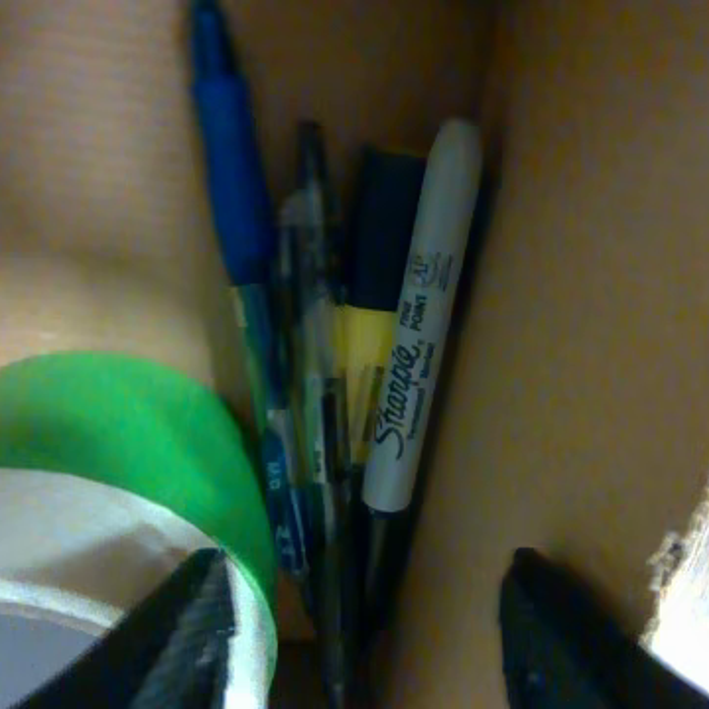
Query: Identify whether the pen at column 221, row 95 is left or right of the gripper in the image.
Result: left
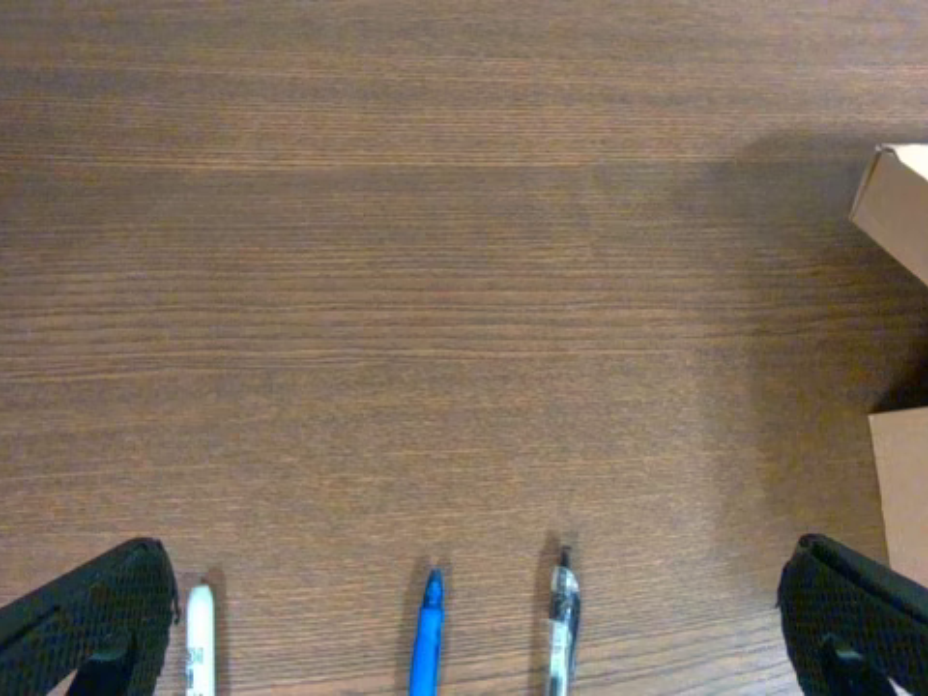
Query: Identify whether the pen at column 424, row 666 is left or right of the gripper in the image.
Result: left
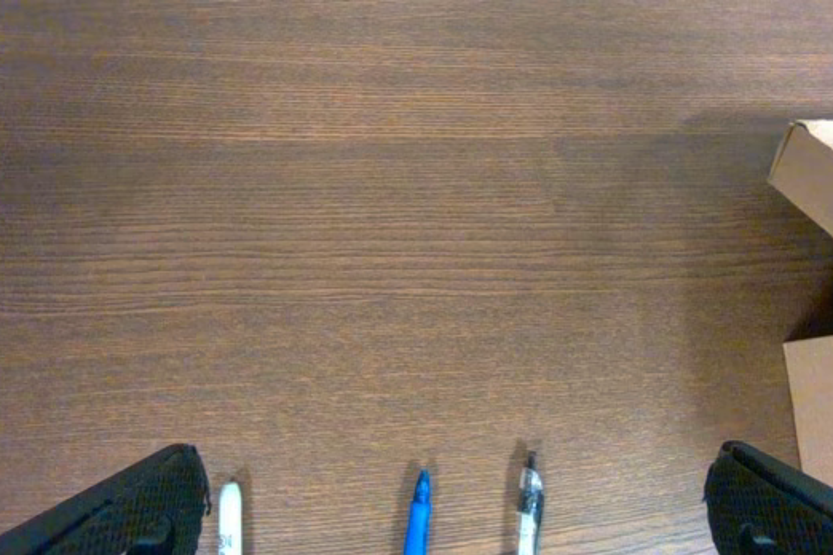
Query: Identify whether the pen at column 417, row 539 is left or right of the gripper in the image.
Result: left
